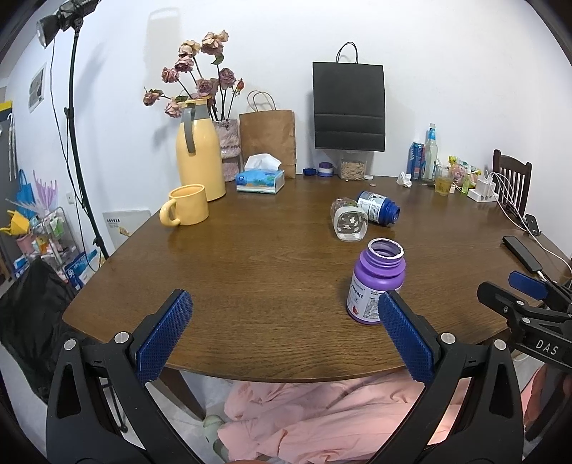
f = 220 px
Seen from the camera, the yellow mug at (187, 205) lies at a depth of 18.6 in.
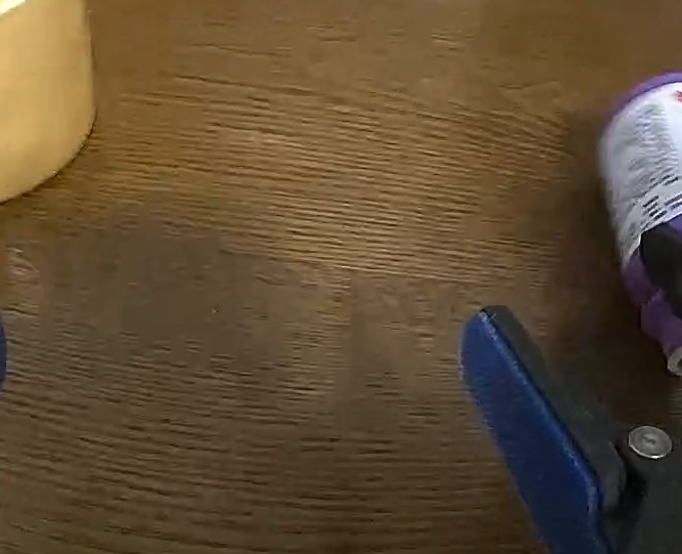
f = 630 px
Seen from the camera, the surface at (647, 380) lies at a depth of 8.0 in.
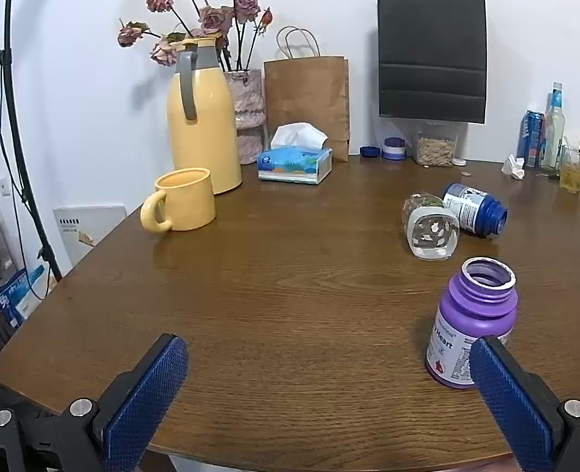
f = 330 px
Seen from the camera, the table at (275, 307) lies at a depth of 13.5 in.
